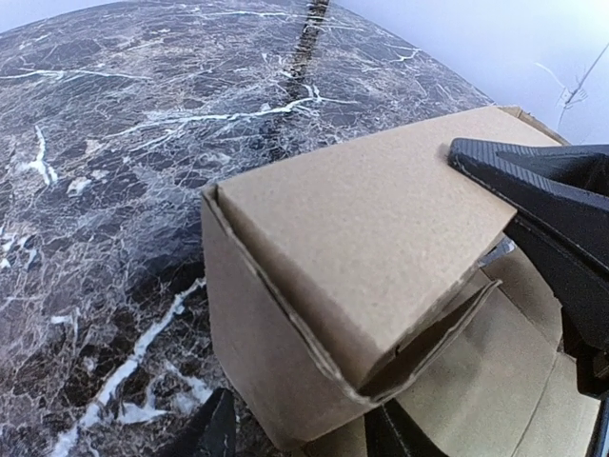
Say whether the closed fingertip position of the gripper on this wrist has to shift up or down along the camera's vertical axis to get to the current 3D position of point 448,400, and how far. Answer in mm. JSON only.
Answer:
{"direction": "down", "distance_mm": 31}

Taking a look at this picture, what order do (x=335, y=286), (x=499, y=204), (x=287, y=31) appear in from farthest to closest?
(x=287, y=31)
(x=499, y=204)
(x=335, y=286)

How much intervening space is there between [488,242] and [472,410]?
0.390 feet

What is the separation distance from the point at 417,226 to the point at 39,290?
0.161 meters

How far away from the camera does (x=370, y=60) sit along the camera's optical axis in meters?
0.395

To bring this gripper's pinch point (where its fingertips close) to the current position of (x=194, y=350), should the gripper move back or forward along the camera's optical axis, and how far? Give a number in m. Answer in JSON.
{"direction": "forward", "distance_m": 0.038}

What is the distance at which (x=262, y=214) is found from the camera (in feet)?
0.215

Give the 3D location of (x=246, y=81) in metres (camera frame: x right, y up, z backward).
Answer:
(-0.045, 0.135, -0.273)

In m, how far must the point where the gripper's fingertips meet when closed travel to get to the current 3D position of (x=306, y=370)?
0.043

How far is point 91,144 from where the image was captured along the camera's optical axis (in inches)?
7.21

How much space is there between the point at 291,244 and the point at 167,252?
0.114m

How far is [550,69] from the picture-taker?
430 mm

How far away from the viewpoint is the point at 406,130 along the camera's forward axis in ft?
0.335

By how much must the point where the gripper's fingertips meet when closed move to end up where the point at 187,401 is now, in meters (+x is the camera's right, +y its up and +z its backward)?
(-0.047, -0.016, -0.024)

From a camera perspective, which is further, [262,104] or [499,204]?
[262,104]

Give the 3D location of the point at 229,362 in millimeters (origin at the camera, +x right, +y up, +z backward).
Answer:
(-24, -47, -109)

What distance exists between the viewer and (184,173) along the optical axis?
7.41 inches

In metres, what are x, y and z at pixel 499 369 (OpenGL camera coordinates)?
(0.115, -0.079, -0.149)

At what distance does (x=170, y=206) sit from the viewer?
0.564 ft

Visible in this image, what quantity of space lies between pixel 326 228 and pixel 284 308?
0.059 ft

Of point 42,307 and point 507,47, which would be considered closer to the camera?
point 42,307

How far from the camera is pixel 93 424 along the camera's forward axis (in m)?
0.097

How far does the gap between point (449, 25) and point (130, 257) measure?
69.7cm

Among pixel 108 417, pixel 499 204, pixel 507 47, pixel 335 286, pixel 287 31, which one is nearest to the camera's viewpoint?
pixel 335 286

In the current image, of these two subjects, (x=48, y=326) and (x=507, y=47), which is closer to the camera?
(x=48, y=326)

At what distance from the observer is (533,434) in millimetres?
125
